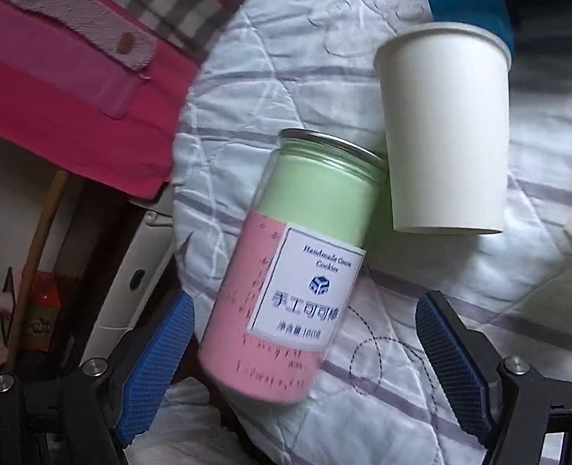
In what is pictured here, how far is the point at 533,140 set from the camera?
146mm

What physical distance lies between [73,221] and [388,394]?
147.3 centimetres

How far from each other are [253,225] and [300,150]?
4.1 cm

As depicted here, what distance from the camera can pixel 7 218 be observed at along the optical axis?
1.090 m

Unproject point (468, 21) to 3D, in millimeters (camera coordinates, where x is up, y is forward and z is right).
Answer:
(104, 135, 91)

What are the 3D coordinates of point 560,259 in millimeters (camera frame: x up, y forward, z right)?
(-16, 130, 129)

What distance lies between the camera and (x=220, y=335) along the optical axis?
6.43 inches

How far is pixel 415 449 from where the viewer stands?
0.495 feet

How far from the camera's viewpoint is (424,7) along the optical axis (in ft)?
0.655

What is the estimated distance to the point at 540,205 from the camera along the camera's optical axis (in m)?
0.140

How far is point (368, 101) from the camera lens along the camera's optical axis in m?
0.214

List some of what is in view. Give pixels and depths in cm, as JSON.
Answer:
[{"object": "bench", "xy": [548, 319], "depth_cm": 12.8}, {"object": "white cup", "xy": [444, 128], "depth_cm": 12.6}, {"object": "canister", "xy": [296, 265], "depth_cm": 15.5}]

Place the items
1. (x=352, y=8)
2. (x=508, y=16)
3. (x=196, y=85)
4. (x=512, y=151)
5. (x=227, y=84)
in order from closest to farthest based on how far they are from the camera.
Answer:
(x=508, y=16) → (x=512, y=151) → (x=352, y=8) → (x=227, y=84) → (x=196, y=85)

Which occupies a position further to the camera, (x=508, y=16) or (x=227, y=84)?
(x=227, y=84)

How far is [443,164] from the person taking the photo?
12.7 centimetres

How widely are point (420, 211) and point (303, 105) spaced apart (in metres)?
0.149

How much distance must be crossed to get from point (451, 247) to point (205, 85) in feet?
0.939

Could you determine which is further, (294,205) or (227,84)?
(227,84)
